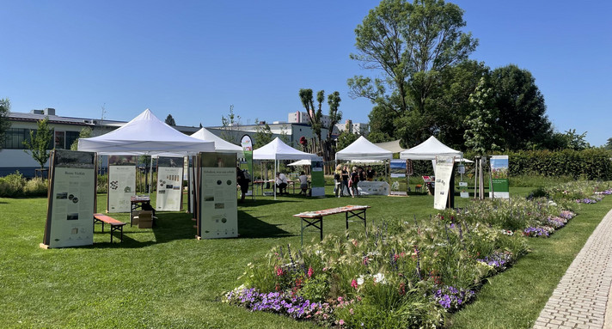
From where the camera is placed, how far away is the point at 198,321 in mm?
3789

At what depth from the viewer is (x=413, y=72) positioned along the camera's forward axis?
3675 cm

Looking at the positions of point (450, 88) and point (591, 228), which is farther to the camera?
point (450, 88)

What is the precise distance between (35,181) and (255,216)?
13937 mm

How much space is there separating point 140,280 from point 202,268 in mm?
921

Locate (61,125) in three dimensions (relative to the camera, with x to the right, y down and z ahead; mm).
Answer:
(-24357, -3853, 38219)

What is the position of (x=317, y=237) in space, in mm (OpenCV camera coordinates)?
(242, 1522, 7996)

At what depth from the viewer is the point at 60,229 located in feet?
23.6

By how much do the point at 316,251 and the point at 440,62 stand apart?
116 feet

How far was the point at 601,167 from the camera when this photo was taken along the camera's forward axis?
80.2ft

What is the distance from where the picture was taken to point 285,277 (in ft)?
14.8

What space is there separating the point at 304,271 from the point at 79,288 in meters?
2.89

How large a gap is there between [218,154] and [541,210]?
8.01 meters

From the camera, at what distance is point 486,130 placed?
34344 millimetres

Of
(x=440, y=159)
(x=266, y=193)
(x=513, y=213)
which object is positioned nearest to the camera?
(x=513, y=213)

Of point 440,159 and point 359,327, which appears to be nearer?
point 359,327

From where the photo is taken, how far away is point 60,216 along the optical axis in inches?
287

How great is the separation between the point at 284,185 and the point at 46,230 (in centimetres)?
1285

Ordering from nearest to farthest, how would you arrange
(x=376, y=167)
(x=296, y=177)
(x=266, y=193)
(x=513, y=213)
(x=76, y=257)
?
(x=76, y=257) → (x=513, y=213) → (x=266, y=193) → (x=296, y=177) → (x=376, y=167)

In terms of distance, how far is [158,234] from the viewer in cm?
876

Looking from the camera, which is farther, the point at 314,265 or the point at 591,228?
the point at 591,228

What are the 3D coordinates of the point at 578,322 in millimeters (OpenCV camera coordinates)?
(2607, 1516, 3678)

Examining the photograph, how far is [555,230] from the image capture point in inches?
338
